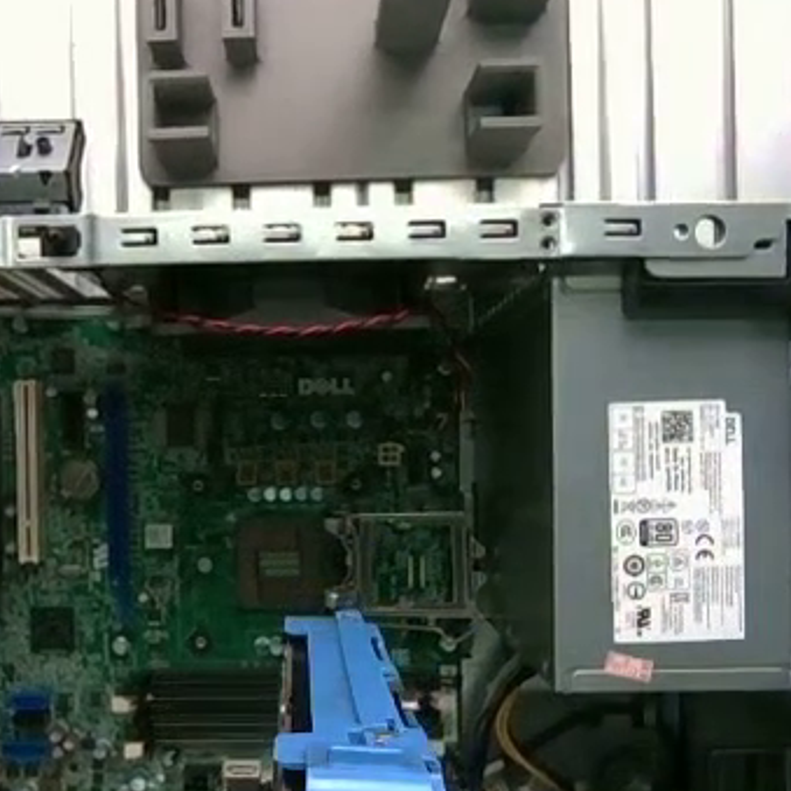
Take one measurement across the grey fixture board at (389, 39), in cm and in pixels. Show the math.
Actual size ≈ 20.6 cm
Edge pixels: (138, 39), (565, 39)
Size in the image = 565 - 138 = 427 px
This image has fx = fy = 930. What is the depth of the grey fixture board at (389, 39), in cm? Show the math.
Depth = focal length × actual size / size in the image = 930 × 20.6 / 427 = 44.9 cm
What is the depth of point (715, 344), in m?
0.294
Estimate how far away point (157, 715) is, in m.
0.439
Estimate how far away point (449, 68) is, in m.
0.446
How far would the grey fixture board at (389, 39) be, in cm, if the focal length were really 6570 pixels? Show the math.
Depth = focal length × actual size / size in the image = 6570 × 20.6 / 427 = 317.0 cm
